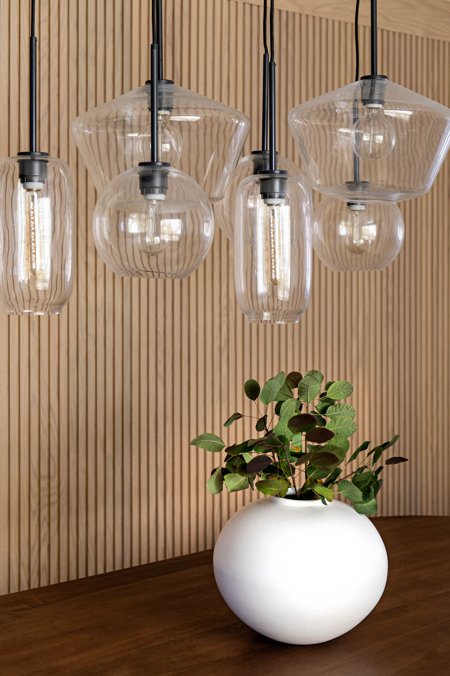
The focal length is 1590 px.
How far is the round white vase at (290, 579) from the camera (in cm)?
296.5
